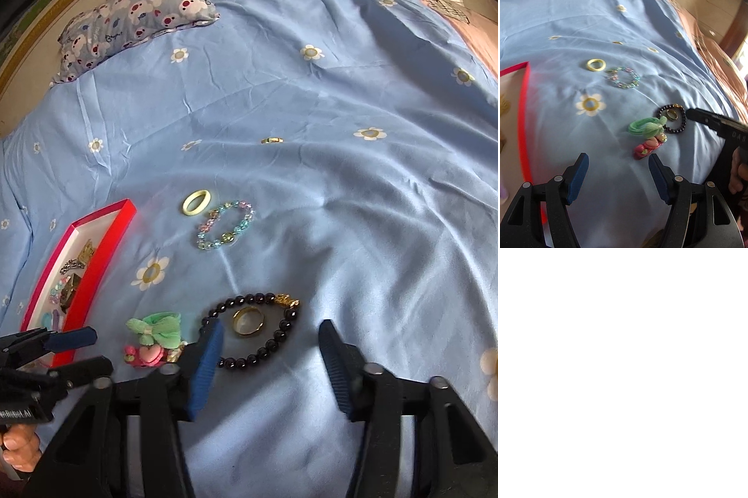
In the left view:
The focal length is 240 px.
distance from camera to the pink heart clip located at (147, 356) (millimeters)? 150 mm
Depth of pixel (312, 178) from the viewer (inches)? 9.0 in
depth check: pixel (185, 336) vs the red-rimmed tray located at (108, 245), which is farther the red-rimmed tray located at (108, 245)
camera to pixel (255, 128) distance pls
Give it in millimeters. 377 mm
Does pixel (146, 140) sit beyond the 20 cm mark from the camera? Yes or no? yes
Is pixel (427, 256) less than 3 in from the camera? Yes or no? no
